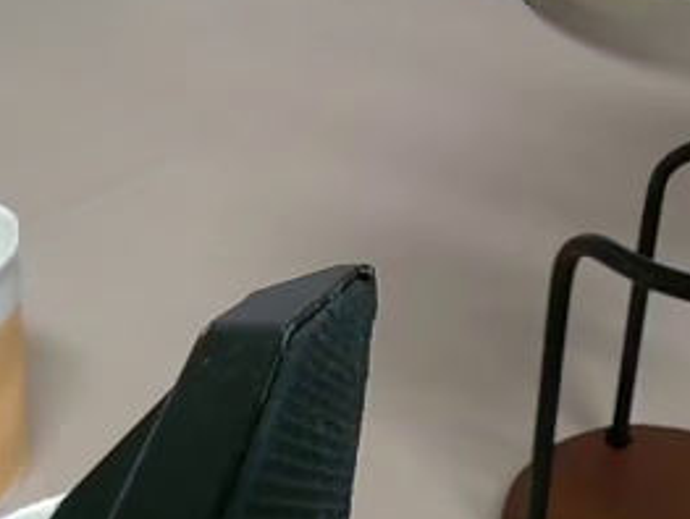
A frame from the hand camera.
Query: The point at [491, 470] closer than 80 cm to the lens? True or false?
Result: True.
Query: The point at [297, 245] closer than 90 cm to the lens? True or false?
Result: True.
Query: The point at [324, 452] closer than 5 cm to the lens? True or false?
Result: False.
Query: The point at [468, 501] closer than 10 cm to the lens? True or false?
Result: False.
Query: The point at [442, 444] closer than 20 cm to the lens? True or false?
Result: False.
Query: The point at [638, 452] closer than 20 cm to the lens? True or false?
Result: False.
